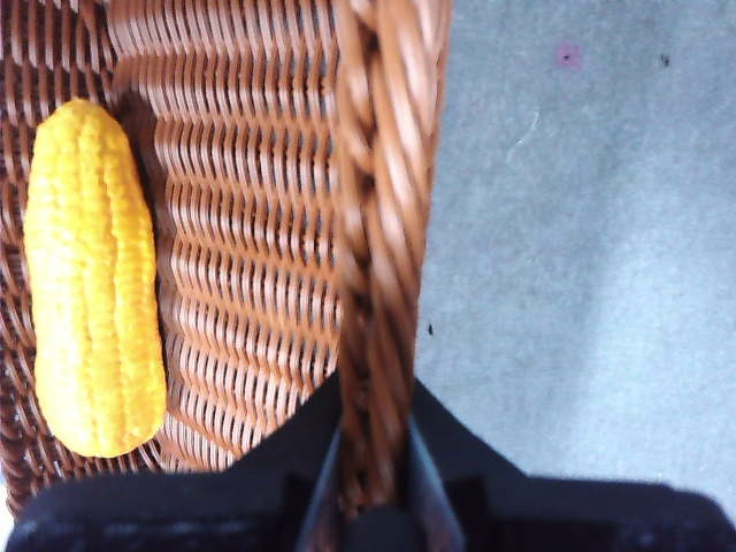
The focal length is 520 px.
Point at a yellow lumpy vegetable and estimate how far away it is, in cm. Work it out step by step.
Position in the image: (100, 380)
Opposite edges: (78, 99), (106, 456)
Size in the image = √((106 − 78)² + (456 − 99)²) = 358 px
Real size ≈ 12.9 cm
Depth = focal length × real size / size in the image = 520 × 12.9 / 358 = 18.7 cm
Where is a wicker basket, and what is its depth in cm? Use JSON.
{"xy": [290, 267], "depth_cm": 16.4}
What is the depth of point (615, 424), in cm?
24.1
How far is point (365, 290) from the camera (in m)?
0.094
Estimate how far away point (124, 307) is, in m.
0.188
